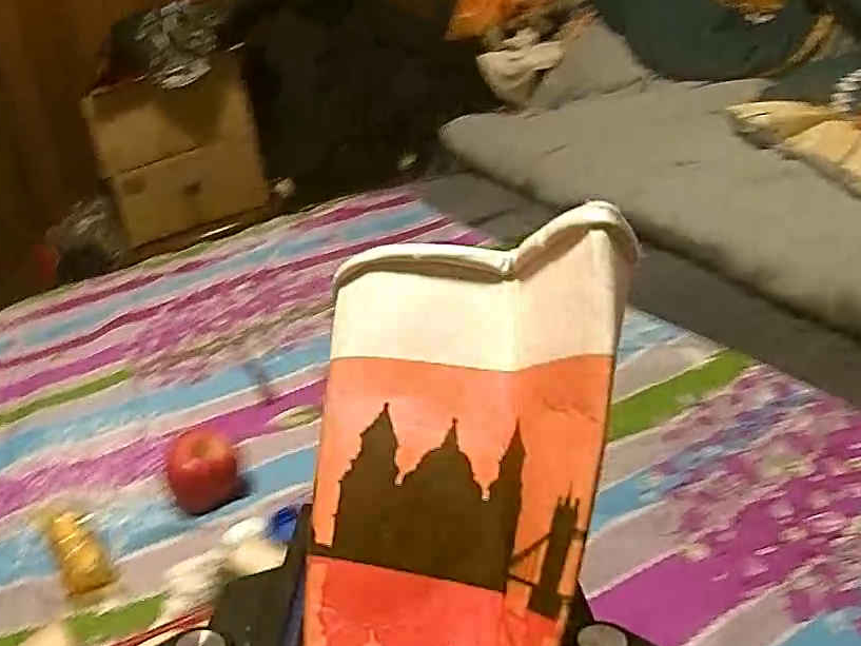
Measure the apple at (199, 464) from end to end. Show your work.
True size ≈ 7.5 cm
Endpoints: (185, 431), (219, 507)
Size in pixels = √((219 - 185)² + (507 - 431)²) = 83 px
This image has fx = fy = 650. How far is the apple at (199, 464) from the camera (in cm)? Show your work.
Depth = focal length · true size / size in pixels = 650 · 7.5 / 83 = 58.7 cm
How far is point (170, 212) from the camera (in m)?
1.640
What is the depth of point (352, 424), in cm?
9.0
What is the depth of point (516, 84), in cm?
154.7
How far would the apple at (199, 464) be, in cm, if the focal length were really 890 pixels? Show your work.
Depth = focal length · true size / size in pixels = 890 · 7.5 / 83 = 80.4 cm
